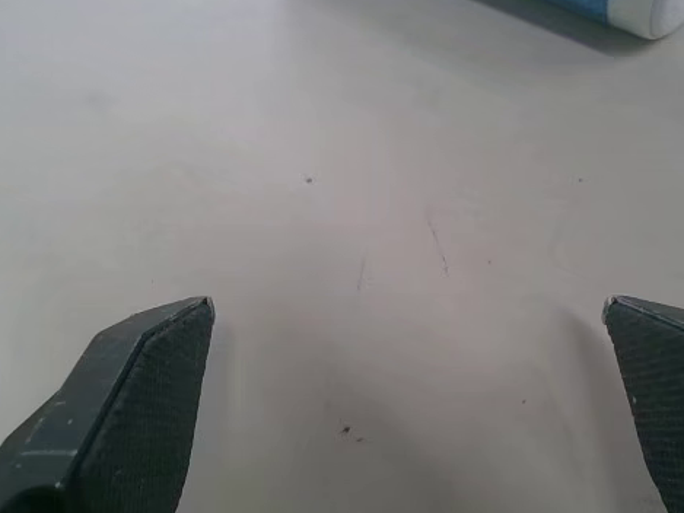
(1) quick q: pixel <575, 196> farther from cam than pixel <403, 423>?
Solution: Yes
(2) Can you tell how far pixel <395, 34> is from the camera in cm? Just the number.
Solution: 16.2
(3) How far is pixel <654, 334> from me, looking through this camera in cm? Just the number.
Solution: 8.3
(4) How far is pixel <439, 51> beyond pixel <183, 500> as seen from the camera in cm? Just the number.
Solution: 6.4
